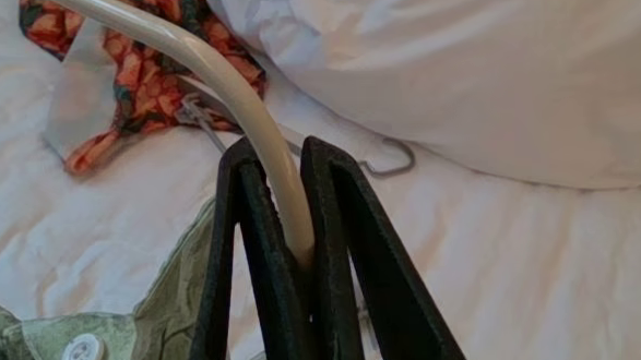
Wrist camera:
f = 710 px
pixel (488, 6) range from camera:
80.8 cm
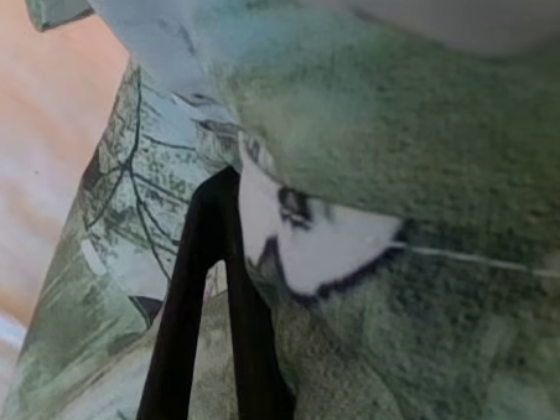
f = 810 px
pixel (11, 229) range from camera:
48.5 cm
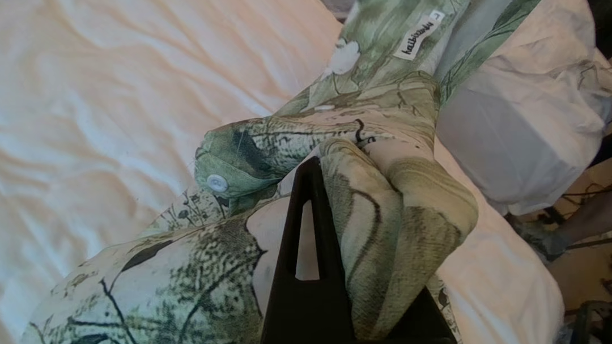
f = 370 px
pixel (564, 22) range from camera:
114.5 cm
